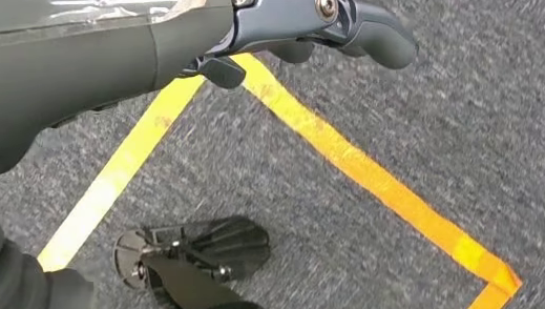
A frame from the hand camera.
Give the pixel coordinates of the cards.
Not in the image
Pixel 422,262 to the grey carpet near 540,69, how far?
0.215 m
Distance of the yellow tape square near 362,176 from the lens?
0.428 m
